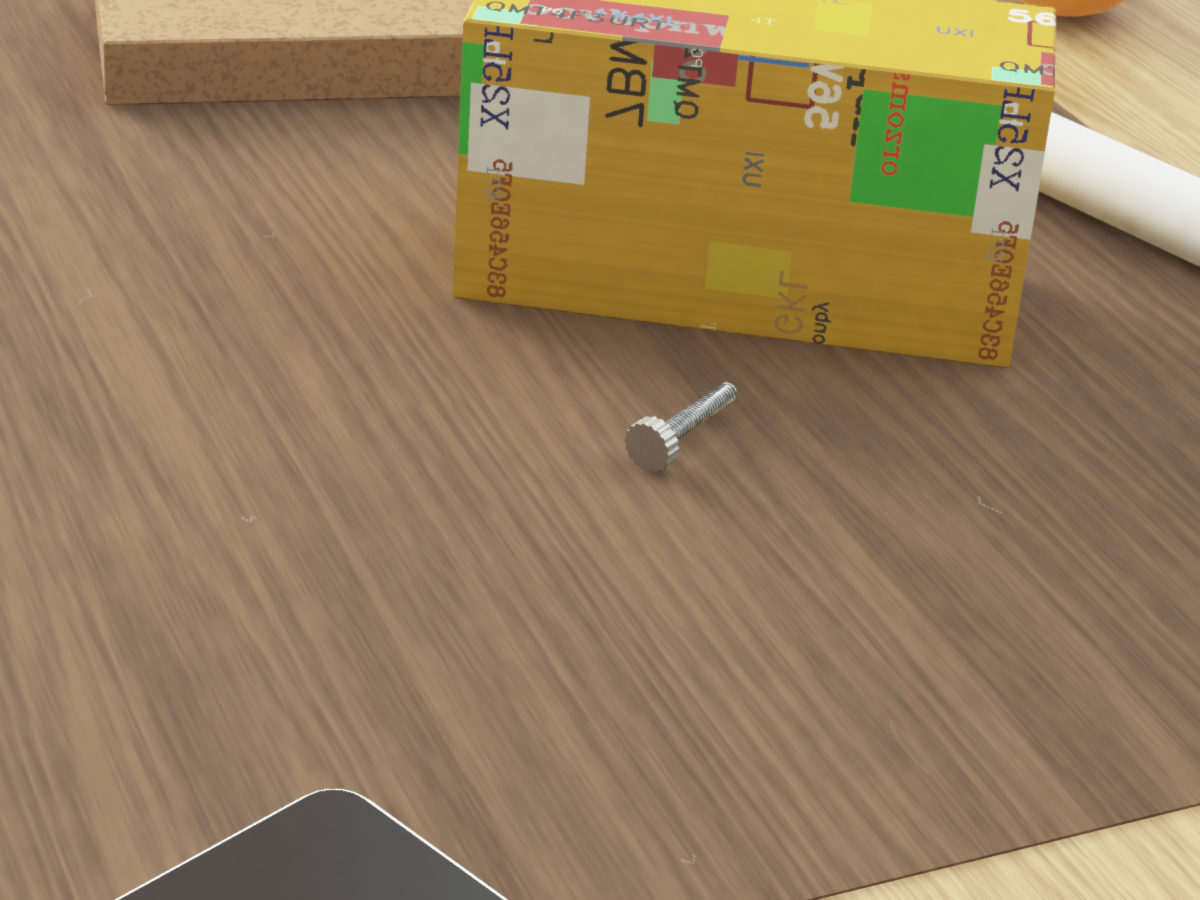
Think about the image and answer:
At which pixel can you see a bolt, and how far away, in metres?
(663, 437), 0.711 metres

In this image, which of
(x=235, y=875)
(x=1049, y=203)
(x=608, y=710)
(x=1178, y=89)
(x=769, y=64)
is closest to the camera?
(x=235, y=875)

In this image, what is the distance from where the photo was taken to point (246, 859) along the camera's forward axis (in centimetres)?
56.4

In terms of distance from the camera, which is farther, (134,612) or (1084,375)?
(1084,375)

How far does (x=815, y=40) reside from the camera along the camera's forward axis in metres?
0.750

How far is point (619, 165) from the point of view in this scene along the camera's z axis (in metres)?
0.763

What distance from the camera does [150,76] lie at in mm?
888

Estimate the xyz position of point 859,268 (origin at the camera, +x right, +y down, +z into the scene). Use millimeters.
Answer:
(74, -52, 769)

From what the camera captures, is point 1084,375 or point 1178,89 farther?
point 1178,89

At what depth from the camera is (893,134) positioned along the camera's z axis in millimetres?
746

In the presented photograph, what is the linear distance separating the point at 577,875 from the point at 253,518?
0.512 ft

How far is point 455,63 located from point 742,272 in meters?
0.178

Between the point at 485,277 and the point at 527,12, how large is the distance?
81 mm

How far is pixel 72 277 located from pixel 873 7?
0.806ft

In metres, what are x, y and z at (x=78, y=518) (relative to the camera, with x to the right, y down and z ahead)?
(-0.132, 0.017, 0.683)

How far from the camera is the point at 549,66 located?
75.0 centimetres

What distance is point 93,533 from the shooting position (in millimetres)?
678

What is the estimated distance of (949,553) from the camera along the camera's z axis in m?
0.695
